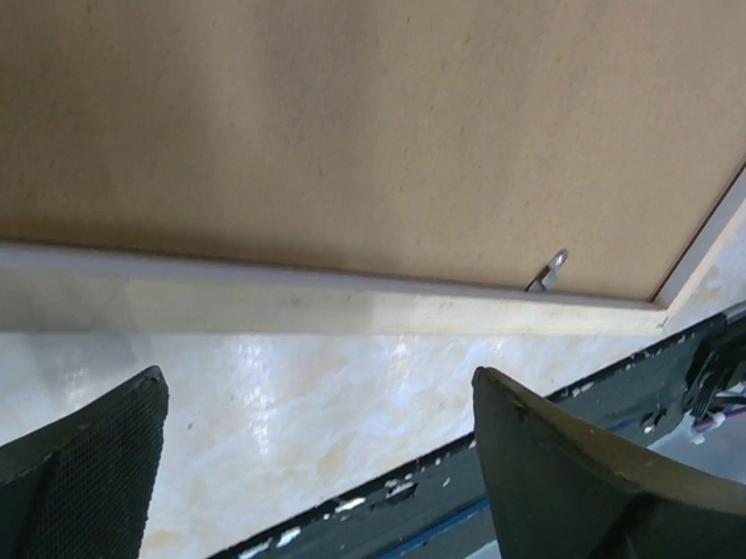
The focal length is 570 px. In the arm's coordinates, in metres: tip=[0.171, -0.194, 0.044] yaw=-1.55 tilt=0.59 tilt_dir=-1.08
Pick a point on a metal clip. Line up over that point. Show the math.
Metal clip: pixel (546, 281)
Where the gripper would land: (268, 321)
Offset right in the picture: about 0.130 m
Offset up in the picture: about -0.027 m (measured parallel to the ground, though from here the point appears above the landing spot)
Picture right, in the arm's axes = (cos(yaw), sin(yaw)) = (cos(-1.55), sin(-1.55)) = (0.021, -1.000)
Picture up, in the arm's axes = (-sin(yaw), cos(yaw)) = (1.000, 0.021)
Move = offset right * picture right + offset up * picture up = 0.130 * (0.021, -1.000) + (-0.027) * (1.000, 0.021) = (-0.024, -0.131) m
Goal = tip + move = (0.171, -0.194) + (-0.024, -0.131) = (0.147, -0.325) m
Distance to move = sqrt((-0.024)^2 + (-0.131)^2) = 0.133 m
Lined up to begin with (within 0.02 m)? 0.133 >= 0.02, so no
